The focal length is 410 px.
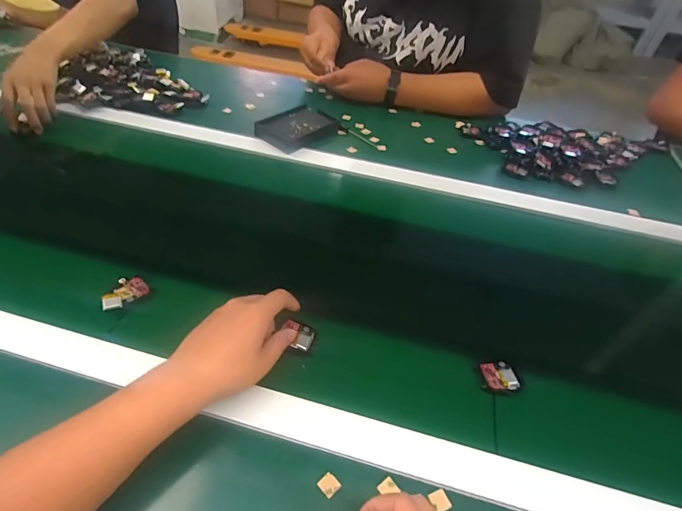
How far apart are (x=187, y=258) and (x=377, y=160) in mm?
1227

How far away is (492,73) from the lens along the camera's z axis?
0.846m

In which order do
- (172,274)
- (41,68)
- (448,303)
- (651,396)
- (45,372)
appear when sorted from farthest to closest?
1. (172,274)
2. (448,303)
3. (651,396)
4. (41,68)
5. (45,372)

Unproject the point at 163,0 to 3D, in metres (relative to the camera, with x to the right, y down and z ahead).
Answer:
(-0.474, -0.677, 1.072)

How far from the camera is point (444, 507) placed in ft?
1.177

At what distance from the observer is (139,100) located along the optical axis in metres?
0.748

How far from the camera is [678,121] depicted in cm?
98.8

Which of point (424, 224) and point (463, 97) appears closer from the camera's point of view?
point (463, 97)

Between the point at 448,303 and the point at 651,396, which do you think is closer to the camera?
the point at 651,396

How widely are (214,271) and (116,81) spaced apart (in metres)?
1.076

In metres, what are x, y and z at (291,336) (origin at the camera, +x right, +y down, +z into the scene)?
(-0.053, 0.084, 0.430)

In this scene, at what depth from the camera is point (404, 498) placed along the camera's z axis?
29.4 cm

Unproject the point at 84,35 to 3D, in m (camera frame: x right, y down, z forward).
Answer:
(-0.482, -0.411, 0.745)

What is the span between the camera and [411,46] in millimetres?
894

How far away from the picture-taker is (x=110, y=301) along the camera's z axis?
44.4 cm

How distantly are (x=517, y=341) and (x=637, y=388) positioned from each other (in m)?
0.253

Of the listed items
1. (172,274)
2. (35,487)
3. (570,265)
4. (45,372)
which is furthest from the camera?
(172,274)

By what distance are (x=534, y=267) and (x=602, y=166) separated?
31.1 centimetres

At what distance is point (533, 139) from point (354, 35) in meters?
0.500

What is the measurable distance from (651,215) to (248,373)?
0.706m

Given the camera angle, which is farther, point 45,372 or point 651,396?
point 651,396

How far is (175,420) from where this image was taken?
1.080ft

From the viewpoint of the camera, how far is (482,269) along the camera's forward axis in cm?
107.8
